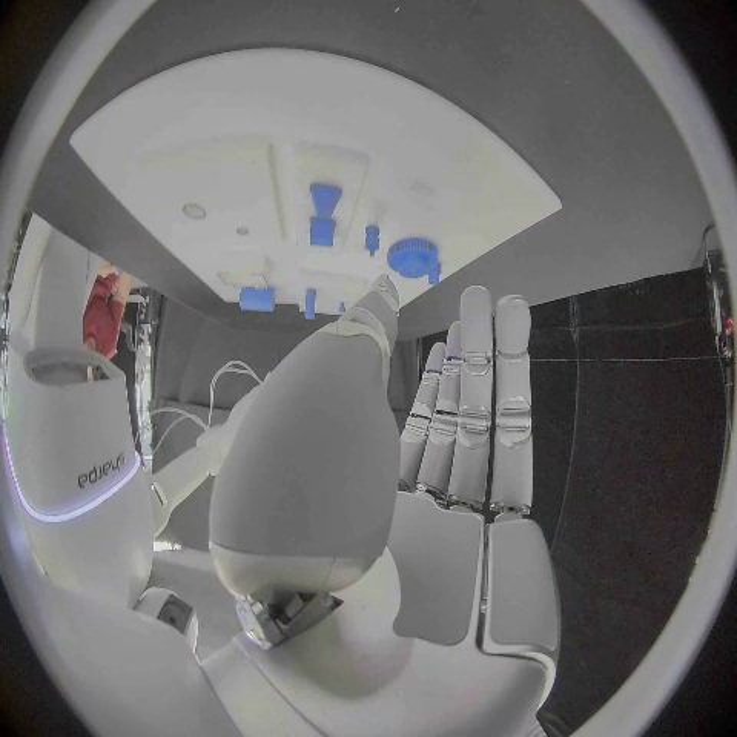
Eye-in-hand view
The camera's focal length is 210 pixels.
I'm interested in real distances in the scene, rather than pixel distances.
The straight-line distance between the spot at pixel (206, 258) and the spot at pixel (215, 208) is 11.9 cm.
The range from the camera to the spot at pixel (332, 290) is 32.0 cm.
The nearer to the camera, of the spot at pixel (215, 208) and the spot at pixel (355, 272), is the spot at pixel (215, 208).
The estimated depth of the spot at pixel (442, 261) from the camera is 24.3 cm.
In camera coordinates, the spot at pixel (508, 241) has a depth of 18.0 cm.
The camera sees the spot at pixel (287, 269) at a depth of 27.2 cm.
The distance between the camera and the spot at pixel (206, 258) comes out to 21.1 cm.
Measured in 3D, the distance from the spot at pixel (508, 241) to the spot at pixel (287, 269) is 28.4 cm.
